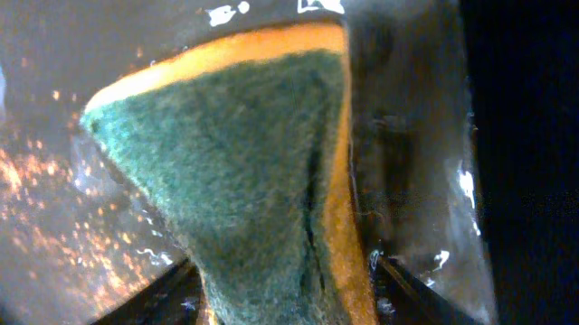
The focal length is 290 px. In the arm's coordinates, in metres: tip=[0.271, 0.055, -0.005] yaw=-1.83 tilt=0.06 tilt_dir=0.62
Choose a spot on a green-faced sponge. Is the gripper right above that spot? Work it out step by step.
Green-faced sponge: pixel (245, 181)
Going straight down, the gripper lands at: (286, 268)
Gap right in the picture ≈ -0.011 m
Gap up in the picture ≈ 0.033 m
Picture right, in the arm's axes = (cos(yaw), sin(yaw)) = (cos(-1.83), sin(-1.83)) = (-0.256, -0.967)
Picture up, in the arm's axes = (-sin(yaw), cos(yaw)) = (0.967, -0.256)
Move = gap right * picture right + gap up * picture up = -0.011 * (-0.256, -0.967) + 0.033 * (0.967, -0.256) = (0.035, 0.002) m
New position = tip + move = (0.271, 0.055) + (0.035, 0.002) = (0.306, 0.057) m
Distance to move = sqrt(0.035^2 + 0.002^2) = 0.035 m
Lined up (within 0.02 m)? 0.035 >= 0.02, so no
